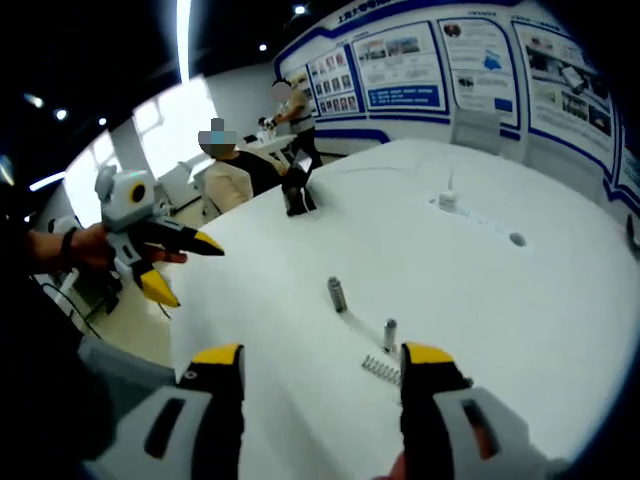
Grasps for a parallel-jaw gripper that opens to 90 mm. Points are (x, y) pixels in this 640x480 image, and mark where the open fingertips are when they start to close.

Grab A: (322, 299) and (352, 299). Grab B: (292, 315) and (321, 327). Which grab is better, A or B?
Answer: A

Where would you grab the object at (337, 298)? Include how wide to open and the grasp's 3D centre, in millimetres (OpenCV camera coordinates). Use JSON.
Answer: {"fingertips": [[322, 300], [352, 295]], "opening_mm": 36, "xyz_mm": [17, 61, 249]}

